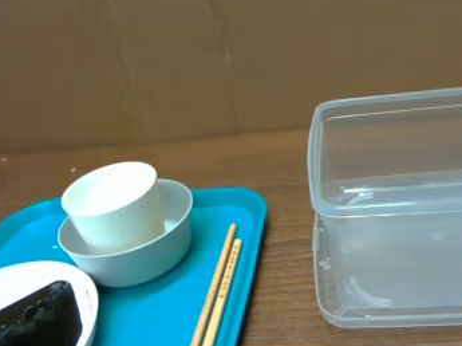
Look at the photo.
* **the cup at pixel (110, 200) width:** 2.8 inches
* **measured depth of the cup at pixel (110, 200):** 14.5 inches
